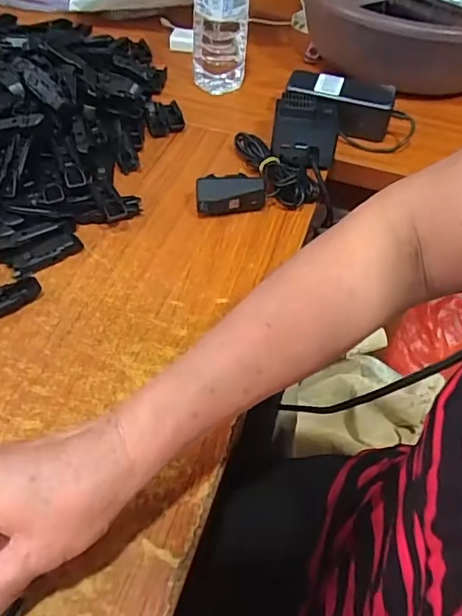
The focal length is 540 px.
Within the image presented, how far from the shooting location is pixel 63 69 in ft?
2.070

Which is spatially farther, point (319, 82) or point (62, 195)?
point (319, 82)

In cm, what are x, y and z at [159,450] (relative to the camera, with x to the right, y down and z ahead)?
(-3.8, 7.5, 29.6)

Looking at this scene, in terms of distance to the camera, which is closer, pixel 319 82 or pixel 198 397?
pixel 198 397

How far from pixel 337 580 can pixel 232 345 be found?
182mm

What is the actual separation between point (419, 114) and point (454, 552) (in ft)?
1.971

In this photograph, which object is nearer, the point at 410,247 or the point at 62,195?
the point at 410,247

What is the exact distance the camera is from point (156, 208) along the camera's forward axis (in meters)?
0.542

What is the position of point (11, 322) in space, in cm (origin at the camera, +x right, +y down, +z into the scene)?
(-18.2, 1.1, 45.2)

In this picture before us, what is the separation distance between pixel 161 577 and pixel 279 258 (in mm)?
285

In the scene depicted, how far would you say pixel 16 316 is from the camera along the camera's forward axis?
17.90 inches

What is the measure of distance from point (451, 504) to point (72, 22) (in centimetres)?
81.4

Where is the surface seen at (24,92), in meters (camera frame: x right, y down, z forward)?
(-0.227, -0.236, 0.573)

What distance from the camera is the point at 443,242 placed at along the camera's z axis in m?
0.319

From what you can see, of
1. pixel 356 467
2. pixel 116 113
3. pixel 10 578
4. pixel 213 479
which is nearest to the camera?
pixel 10 578

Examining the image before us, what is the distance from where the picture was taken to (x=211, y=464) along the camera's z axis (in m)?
0.389

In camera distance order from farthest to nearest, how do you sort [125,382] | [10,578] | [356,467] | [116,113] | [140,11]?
[140,11] > [116,113] > [356,467] > [125,382] > [10,578]

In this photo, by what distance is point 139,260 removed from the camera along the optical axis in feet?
1.650

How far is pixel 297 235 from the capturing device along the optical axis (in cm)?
53.7

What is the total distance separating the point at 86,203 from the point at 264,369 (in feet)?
0.974

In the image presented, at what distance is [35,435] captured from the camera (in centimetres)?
39.6

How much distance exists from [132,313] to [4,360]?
106 millimetres

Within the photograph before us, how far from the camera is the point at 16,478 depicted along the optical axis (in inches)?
11.23
